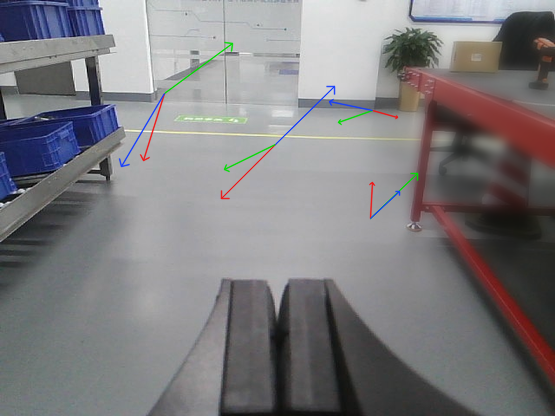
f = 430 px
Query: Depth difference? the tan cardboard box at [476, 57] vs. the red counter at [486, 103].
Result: 0.73 meters
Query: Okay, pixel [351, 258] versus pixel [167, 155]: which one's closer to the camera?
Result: pixel [351, 258]
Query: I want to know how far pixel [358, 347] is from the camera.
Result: 0.09 meters
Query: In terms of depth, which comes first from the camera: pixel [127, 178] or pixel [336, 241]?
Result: pixel [336, 241]
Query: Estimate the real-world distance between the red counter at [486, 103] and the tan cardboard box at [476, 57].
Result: 0.88 meters
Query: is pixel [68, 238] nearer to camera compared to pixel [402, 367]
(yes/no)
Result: no
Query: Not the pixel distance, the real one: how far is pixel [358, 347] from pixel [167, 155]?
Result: 3.38 meters
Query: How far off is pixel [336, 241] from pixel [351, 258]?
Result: 0.16 meters
